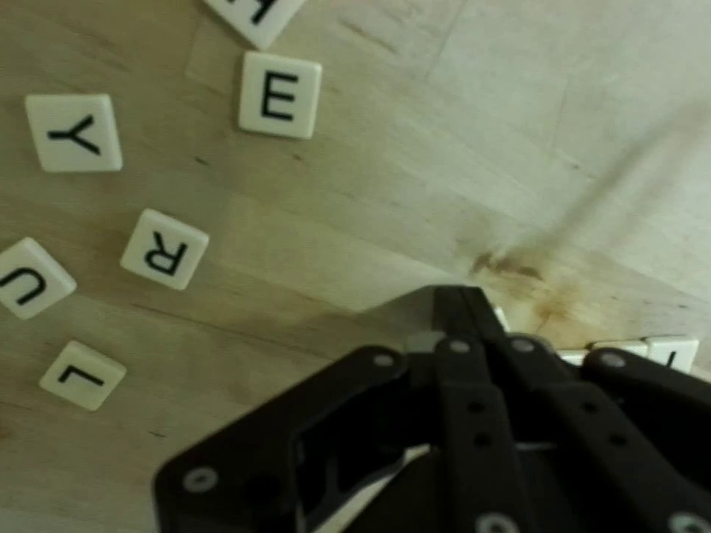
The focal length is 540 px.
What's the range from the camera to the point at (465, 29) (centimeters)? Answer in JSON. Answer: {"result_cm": 13.7}
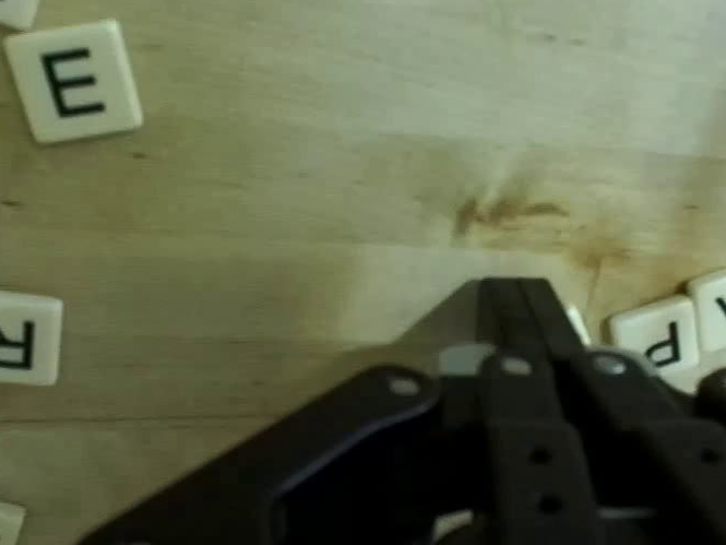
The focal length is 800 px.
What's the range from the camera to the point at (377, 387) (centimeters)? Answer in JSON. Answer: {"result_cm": 11.9}
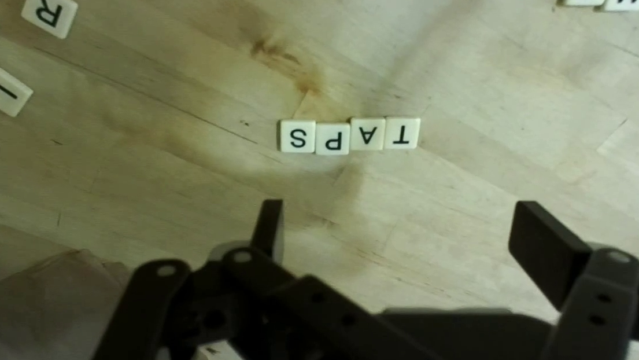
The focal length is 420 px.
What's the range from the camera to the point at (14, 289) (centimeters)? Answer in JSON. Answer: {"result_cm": 27.9}
